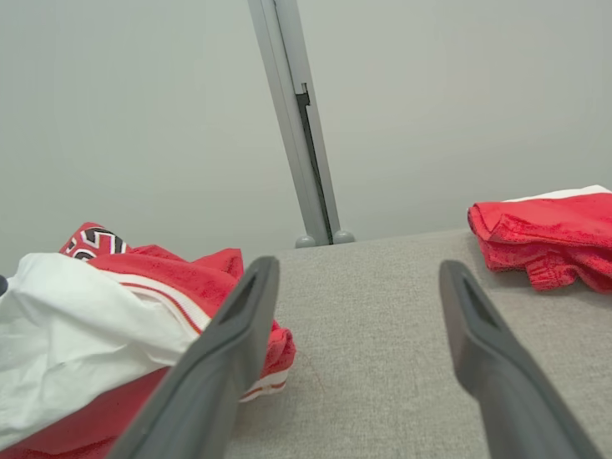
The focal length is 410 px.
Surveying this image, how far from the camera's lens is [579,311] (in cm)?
24.9

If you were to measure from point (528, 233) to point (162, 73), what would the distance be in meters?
0.594

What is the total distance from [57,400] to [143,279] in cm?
6.2

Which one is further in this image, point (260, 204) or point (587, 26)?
point (260, 204)

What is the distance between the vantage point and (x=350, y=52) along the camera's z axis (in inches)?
23.63

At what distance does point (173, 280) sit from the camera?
22.2 cm

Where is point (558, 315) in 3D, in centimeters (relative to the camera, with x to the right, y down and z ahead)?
(17.0, 5.8, 25.1)

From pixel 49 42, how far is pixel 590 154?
85.4cm

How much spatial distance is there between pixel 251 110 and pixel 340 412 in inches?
21.07

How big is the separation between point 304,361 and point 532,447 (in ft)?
0.727

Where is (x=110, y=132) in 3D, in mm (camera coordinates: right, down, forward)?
(-317, -159, 720)

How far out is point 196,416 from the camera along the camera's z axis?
2.59 inches

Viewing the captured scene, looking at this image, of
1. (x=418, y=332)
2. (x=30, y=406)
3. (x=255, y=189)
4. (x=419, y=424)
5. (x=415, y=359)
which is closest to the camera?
(x=30, y=406)

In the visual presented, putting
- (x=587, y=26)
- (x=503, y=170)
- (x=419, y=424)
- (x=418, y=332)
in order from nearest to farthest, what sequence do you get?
(x=419, y=424) < (x=418, y=332) < (x=587, y=26) < (x=503, y=170)

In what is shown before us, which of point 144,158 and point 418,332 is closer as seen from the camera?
point 418,332

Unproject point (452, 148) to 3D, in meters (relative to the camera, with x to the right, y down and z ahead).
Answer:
(0.233, -0.131, 0.628)

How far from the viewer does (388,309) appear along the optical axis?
29.9 centimetres

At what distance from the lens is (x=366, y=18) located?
1.892 feet

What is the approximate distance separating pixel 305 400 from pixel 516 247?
6.98 inches

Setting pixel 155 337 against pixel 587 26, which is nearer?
pixel 155 337

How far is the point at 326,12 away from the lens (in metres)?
0.584

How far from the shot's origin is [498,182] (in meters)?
0.638

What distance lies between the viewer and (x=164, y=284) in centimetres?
21.6
